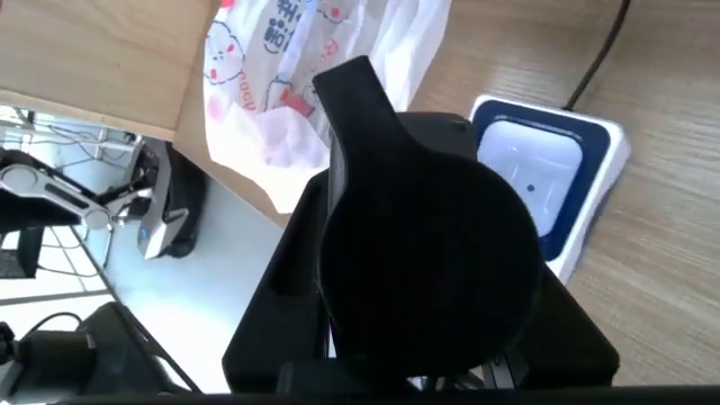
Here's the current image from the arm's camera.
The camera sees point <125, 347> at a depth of 46.0 cm.
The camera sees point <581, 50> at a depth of 28.2 cm.
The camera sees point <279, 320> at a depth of 7.7 cm.
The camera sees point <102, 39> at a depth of 55.4 cm.
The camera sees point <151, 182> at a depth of 187.5 cm.
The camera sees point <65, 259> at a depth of 277.2 cm.
